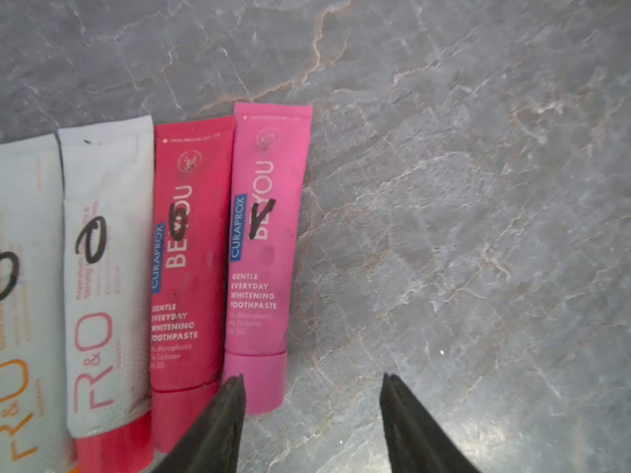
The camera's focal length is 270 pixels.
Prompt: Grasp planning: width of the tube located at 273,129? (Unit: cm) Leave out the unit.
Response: 3.1

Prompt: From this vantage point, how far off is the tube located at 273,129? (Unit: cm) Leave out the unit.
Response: 15.2

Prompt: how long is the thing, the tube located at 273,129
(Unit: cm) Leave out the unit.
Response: 15.0

